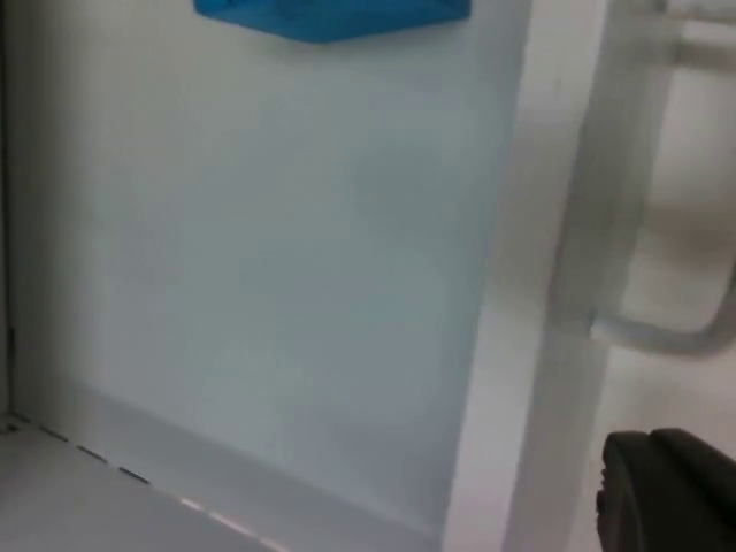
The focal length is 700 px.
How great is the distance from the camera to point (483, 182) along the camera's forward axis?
0.652 ft

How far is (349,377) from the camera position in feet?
0.78

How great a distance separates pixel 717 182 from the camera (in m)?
0.16

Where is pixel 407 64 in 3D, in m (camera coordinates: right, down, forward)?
(0.010, -0.066, 0.210)

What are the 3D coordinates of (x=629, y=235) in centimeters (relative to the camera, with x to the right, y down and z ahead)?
(6.2, -1.3, 17.2)

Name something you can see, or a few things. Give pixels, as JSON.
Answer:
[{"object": "blue block", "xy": [335, 15]}]

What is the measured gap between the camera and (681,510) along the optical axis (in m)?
0.09

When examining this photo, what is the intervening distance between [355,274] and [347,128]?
1.85 inches

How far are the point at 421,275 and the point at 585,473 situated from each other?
7.3 cm

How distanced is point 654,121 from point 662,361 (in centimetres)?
5.8

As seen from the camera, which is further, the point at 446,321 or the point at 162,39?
the point at 162,39

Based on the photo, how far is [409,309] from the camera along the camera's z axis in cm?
22.0

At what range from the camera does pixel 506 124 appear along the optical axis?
0.19 meters

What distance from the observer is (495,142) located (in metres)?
0.20

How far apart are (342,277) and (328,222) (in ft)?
0.06

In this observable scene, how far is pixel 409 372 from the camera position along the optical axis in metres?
0.22

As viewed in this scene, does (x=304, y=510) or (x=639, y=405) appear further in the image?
(x=304, y=510)

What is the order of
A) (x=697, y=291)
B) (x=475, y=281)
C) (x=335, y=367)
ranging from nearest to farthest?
(x=697, y=291)
(x=475, y=281)
(x=335, y=367)
